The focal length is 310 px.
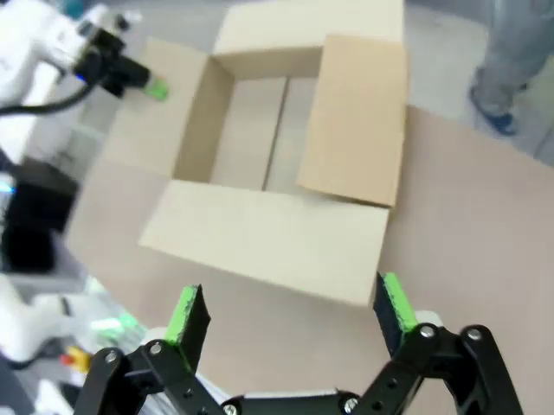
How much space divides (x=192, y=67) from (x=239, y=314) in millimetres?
446

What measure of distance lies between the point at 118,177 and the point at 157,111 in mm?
294

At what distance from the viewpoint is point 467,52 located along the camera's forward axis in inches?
48.32

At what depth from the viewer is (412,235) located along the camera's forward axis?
0.447 meters

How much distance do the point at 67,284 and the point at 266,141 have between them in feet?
5.505

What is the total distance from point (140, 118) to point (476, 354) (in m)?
0.538

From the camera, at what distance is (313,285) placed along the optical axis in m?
0.354

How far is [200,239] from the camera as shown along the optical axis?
433mm

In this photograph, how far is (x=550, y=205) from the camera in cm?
36.7

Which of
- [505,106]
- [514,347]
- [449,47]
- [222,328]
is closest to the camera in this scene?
[514,347]

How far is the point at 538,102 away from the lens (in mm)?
1076

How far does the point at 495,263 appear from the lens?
39.2 cm

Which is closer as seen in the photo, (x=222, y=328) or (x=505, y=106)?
(x=222, y=328)

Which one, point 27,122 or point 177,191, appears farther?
point 27,122

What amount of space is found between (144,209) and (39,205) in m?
1.101

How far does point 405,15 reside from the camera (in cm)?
135.1

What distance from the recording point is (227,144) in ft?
1.950

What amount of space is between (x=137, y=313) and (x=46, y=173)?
56.98 inches

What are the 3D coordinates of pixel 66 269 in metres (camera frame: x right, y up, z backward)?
(-1.347, -0.350, -1.681)

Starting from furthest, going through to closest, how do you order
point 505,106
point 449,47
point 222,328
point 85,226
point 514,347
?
1. point 449,47
2. point 505,106
3. point 85,226
4. point 222,328
5. point 514,347

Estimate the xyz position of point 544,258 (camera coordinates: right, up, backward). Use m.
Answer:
(0.411, -0.067, -0.359)

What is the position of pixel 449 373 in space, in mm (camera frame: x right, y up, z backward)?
(61, -57, -91)

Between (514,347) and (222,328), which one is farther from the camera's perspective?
(222,328)
